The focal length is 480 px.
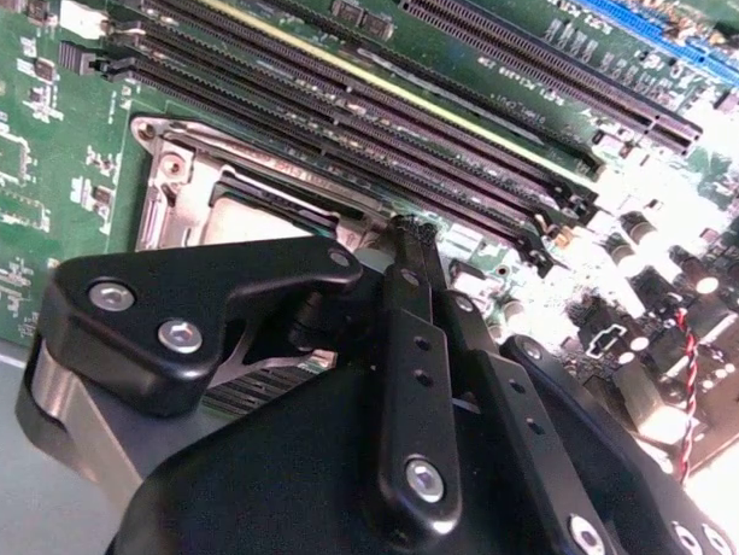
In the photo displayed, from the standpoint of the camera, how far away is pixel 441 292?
0.13 m

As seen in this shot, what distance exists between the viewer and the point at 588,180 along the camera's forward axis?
4.94 inches

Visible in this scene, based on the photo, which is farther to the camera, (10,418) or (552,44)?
(10,418)

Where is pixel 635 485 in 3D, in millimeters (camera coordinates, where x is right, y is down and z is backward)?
(49, 39, -88)

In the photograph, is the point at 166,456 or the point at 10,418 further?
the point at 10,418

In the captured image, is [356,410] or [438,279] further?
[438,279]

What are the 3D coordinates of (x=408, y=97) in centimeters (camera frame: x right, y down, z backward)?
(1.1, -5.1, -13.5)

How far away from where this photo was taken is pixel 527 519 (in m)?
0.07

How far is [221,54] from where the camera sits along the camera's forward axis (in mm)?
132

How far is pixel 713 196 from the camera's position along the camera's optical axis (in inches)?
5.84

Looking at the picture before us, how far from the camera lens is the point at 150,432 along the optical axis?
68 millimetres

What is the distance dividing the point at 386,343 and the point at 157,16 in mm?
109

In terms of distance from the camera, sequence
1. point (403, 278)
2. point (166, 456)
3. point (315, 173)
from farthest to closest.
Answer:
1. point (315, 173)
2. point (403, 278)
3. point (166, 456)

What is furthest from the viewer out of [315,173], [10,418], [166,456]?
[10,418]

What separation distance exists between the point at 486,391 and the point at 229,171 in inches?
4.08

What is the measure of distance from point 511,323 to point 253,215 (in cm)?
9.7

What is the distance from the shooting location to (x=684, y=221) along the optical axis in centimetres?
15.3

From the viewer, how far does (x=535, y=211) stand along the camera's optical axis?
0.15 meters

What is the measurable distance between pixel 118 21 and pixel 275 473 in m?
0.12

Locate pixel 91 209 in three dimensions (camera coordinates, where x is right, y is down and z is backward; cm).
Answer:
(-9.8, -2.4, -16.6)

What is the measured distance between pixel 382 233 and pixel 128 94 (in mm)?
89

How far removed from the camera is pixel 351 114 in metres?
0.14
